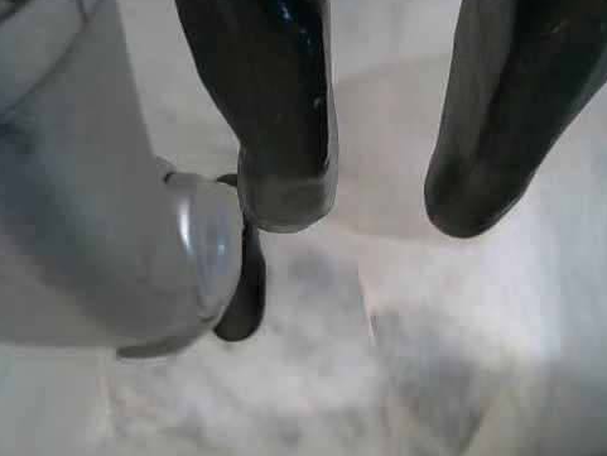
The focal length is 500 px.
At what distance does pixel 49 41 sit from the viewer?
149 millimetres

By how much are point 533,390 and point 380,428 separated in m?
0.196

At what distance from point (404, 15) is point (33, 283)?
1.966ft

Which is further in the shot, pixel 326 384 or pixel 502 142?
pixel 326 384

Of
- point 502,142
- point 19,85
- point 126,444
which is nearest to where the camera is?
point 502,142

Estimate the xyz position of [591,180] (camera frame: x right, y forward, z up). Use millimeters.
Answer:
(383, 633, 64)

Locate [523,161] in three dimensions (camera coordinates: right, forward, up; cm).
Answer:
(3.1, 6.8, 0.9)

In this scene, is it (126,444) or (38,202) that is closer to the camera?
(38,202)

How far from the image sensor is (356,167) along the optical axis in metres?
0.624

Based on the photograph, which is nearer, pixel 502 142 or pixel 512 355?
pixel 502 142

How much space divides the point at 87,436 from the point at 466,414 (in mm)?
439

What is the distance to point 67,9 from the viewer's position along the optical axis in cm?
15.1

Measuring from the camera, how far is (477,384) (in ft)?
1.953

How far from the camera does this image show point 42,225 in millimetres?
167

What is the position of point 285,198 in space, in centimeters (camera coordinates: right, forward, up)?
(-0.3, 8.6, 0.5)

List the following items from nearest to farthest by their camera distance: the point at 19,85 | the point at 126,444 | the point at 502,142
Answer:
the point at 502,142
the point at 19,85
the point at 126,444

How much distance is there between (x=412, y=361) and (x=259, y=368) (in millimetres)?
182

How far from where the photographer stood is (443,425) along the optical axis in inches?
23.15

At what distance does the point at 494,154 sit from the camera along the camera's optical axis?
0.225 ft

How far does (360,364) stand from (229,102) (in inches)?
22.28

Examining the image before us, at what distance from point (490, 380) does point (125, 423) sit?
1.416 feet

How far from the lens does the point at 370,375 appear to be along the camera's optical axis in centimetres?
59.4

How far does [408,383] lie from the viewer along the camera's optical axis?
0.593 meters
